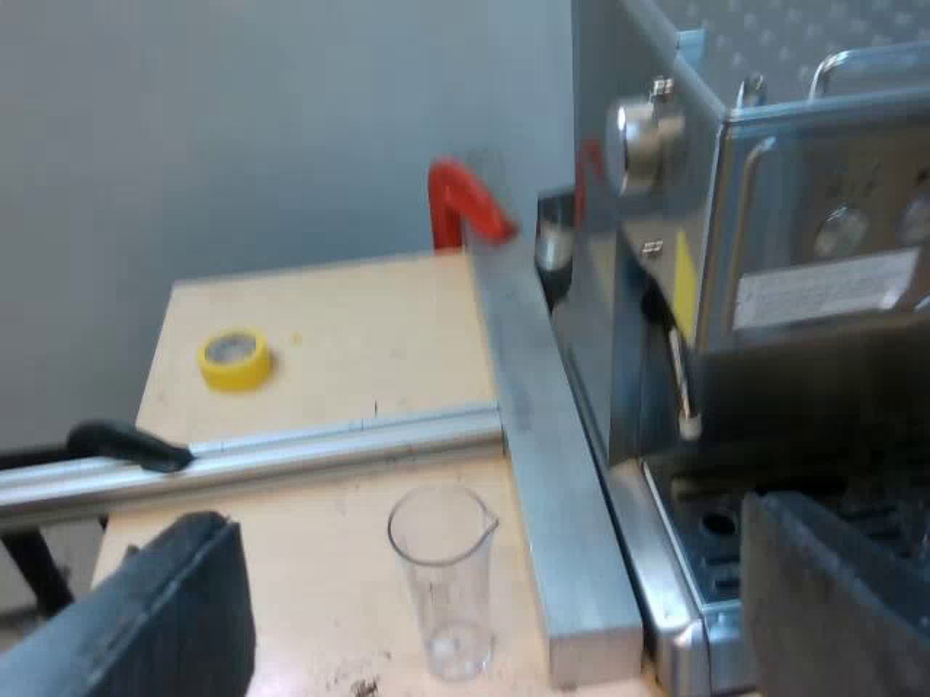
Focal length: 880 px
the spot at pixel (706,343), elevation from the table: 234 millimetres
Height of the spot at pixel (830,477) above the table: 53 millimetres
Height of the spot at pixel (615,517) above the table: 47 millimetres
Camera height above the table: 460 millimetres
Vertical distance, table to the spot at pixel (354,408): 0 millimetres
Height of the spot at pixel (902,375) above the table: 89 millimetres
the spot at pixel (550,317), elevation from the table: 48 millimetres
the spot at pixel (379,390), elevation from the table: 0 millimetres
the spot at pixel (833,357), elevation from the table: 111 millimetres
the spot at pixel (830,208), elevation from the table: 293 millimetres
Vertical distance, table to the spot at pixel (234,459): 29 millimetres
